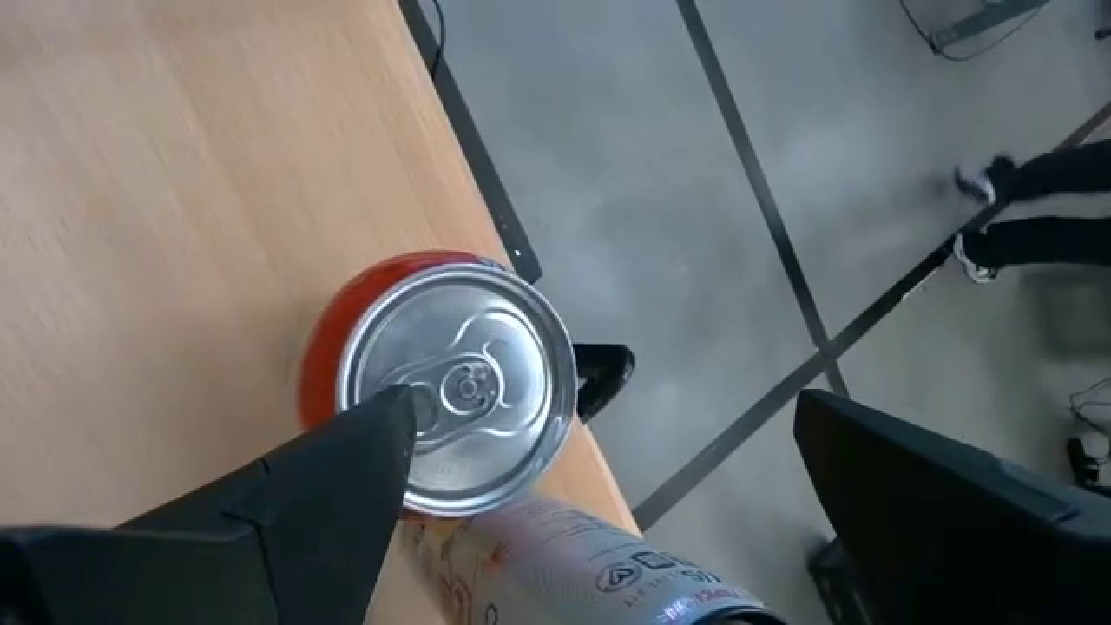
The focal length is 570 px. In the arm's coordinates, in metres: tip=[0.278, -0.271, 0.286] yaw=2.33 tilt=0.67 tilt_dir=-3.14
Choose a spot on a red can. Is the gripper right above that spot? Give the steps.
Red can: at (448, 386)
Spot straight below the gripper: (562, 402)
Gap right in the picture ≈ -0.027 m
Gap up in the picture ≈ 0.004 m
Picture right, in the arm's axes = (cos(yaw), sin(yaw)) = (cos(2.33), sin(2.33)) = (-0.688, 0.725)
Picture up, in the arm's axes = (-sin(yaw), cos(yaw)) = (-0.725, -0.688)
Move = gap right × picture right + gap up × picture up = -0.027 × (-0.688, 0.725) + 0.004 × (-0.725, -0.688) = (0.016, -0.022) m
Goal = tip + move = (0.278, -0.271) + (0.016, -0.022) = (0.294, -0.293) m
Distance to move = √(0.016² + (-0.022)²) = 0.027 m
Lined up (within 0.02 m)? 0.027 ≥ 0.02, so no
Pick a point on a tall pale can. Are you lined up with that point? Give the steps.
Tall pale can: at (573, 565)
Spot straight below the gripper: (562, 402)
Gap right in the picture ≈ 0.008 m
Gap up in the picture ≈ -0.041 m
Picture right, in the arm's axes = (cos(yaw), sin(yaw)) = (cos(2.33), sin(2.33)) = (-0.688, 0.725)
Picture up, in the arm's axes = (-sin(yaw), cos(yaw)) = (-0.725, -0.688)
Move = gap right × picture right + gap up × picture up = 0.008 × (-0.688, 0.725) + (-0.041) × (-0.725, -0.688) = (0.024, 0.034) m
Goal = tip + move = (0.278, -0.271) + (0.024, 0.034) = (0.302, -0.237) m
Distance to move = √(0.024² + 0.034²) = 0.042 m
Lined up (within 0.02 m)? 0.042 ≥ 0.02, so no
